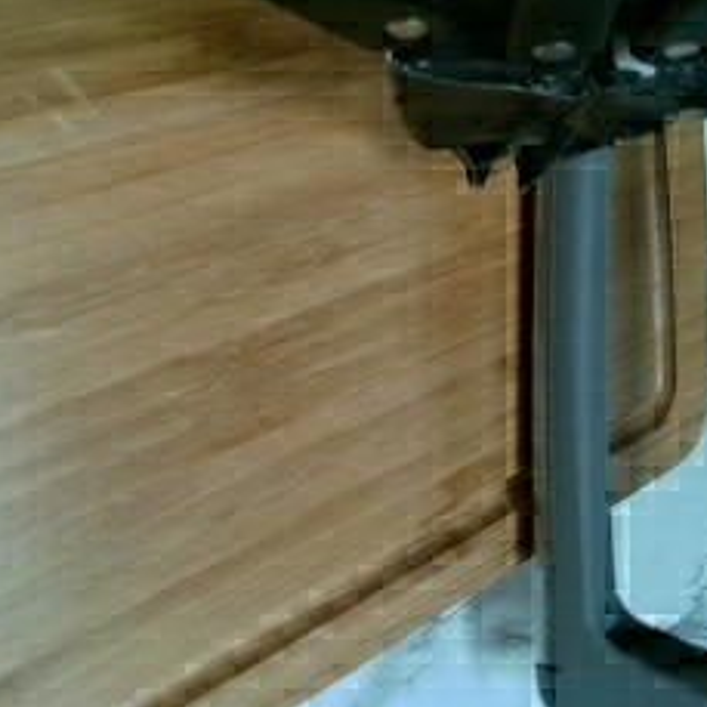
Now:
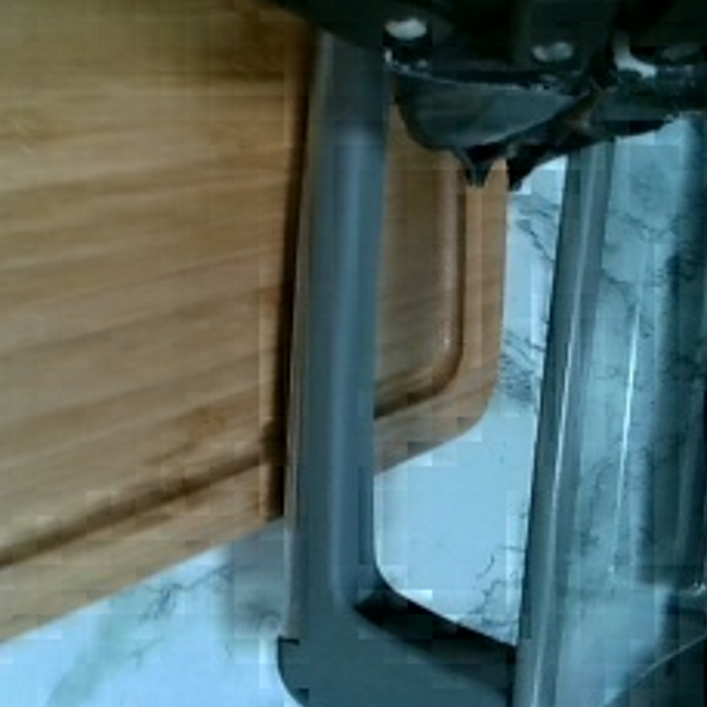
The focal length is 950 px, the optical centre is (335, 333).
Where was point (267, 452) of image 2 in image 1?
[513, 502]
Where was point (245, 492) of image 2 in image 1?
[497, 541]
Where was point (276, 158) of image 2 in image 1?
[508, 241]
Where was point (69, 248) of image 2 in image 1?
[354, 349]
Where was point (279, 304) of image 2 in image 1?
[519, 368]
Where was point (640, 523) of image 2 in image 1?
out of view
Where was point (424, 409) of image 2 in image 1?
[645, 442]
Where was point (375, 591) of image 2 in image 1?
[617, 617]
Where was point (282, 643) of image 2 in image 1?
[540, 669]
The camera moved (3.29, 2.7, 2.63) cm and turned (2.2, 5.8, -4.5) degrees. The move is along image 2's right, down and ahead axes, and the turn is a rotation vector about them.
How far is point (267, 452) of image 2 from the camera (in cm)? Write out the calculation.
In image 1: (513, 502)
Lens distortion: small
With the camera's turn undone = (513, 502) rotated by (-2.2, -5.8, 4.5) degrees = (401, 547)
Parallax in x = 401 - 267 = 134 px
Pixels from centre = 401 - 335 = 66 px
Depth = (focal length * move right - pixels from centre * move ahead) / parallax = (950 * 3.29 - 66 * 2.63) / 134 = (3125.5 - 173.58) / 134 = 2951.92 / 134 = 22.0 cm
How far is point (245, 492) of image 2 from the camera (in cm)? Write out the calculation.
In image 1: (497, 541)
Lens distortion: small
With the camera's turn undone = (497, 541) rotated by (-2.2, -5.8, 4.5) degrees = (382, 585)
Parallax in x = 382 - 245 = 137 px
Pixels from centre = 382 - 335 = 47 px
Depth = (focal length * move right - pixels from centre * move ahead) / parallax = (950 * 3.29 - 47 * 2.63) / 137 = (3125.5 - 123.61) / 137 = 3001.89 / 137 = 21.9 cm
